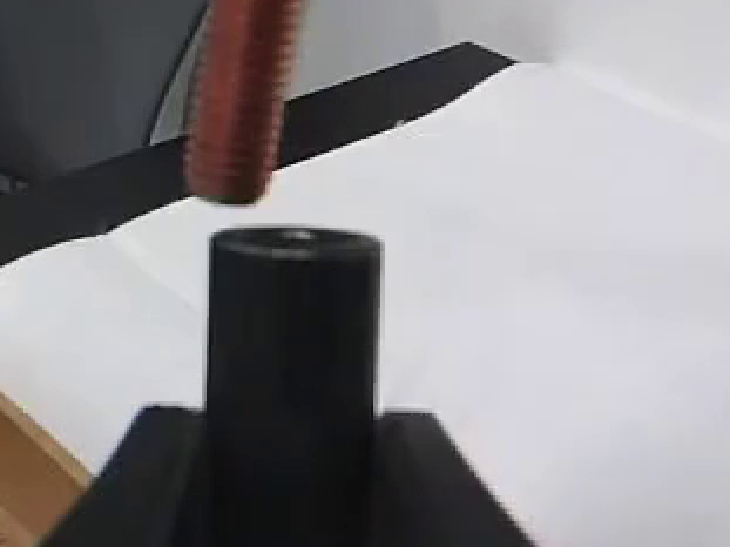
Please report the distance between the lens and the surface at (552, 259). I need it in cm.
Its depth is about 59.9 cm.

camera to the surface at (113, 285) distance pls
I need it in cm.
The surface at (113, 285) sits about 53.8 cm away.

What's the camera depth reading for the surface at (695, 34) in cm?
It's roughly 74.2 cm from the lens.

Report the depth value at the surface at (78, 381). I need it in cm.
Roughly 47.7 cm from the viewpoint.

